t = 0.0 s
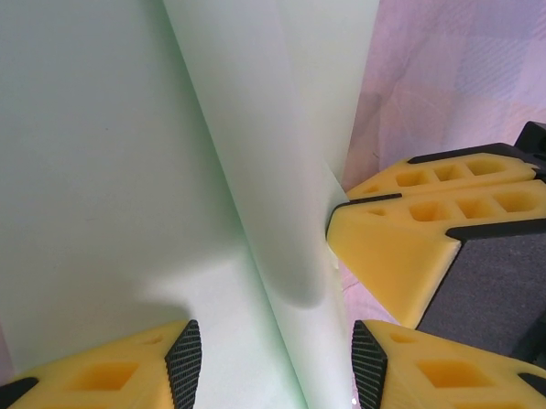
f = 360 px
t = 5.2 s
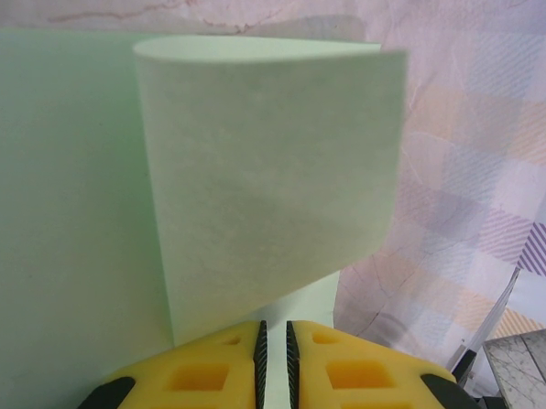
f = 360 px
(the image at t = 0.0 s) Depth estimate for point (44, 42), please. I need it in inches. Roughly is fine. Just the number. 2
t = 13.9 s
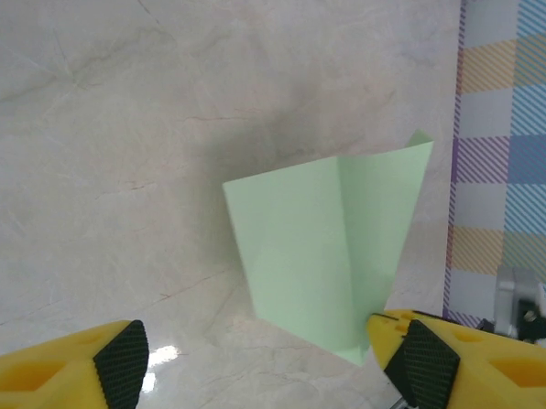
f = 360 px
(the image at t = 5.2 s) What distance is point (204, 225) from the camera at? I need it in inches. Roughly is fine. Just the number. 3
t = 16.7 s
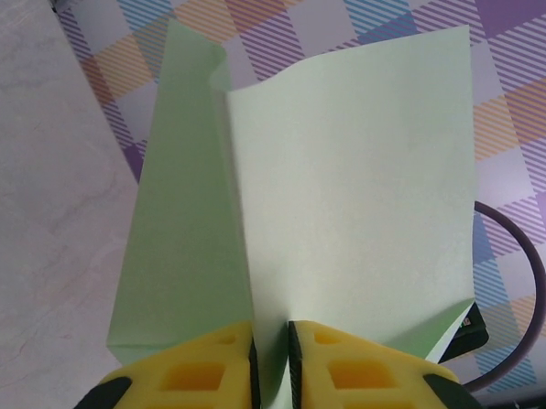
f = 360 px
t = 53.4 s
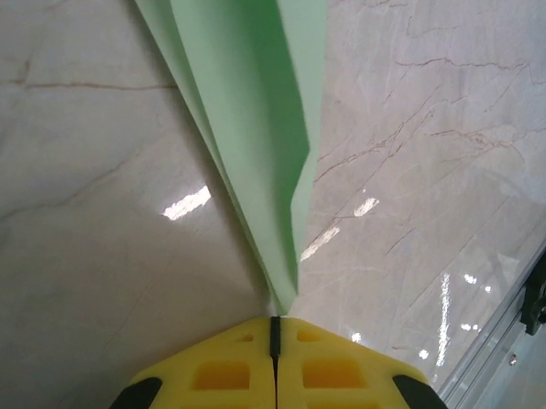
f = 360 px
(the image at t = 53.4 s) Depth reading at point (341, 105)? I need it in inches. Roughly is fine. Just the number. 3
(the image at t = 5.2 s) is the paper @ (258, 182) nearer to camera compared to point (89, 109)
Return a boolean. False
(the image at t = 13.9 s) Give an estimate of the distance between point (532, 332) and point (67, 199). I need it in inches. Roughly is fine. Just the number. 12
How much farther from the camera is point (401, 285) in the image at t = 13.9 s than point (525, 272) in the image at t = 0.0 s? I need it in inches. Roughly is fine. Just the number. 17
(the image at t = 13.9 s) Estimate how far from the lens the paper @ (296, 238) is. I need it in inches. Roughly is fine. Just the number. 10
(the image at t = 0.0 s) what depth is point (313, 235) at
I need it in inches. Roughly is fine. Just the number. 4
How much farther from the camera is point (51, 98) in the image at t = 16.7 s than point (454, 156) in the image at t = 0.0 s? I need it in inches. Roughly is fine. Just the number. 14
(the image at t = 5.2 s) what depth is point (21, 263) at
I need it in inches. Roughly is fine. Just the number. 2
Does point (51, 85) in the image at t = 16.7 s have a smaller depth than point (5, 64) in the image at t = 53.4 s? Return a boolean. False
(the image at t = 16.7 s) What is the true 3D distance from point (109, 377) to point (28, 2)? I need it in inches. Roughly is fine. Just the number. 26
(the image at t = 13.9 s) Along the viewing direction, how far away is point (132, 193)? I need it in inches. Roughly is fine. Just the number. 9
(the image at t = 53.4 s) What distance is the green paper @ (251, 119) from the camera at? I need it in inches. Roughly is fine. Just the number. 3
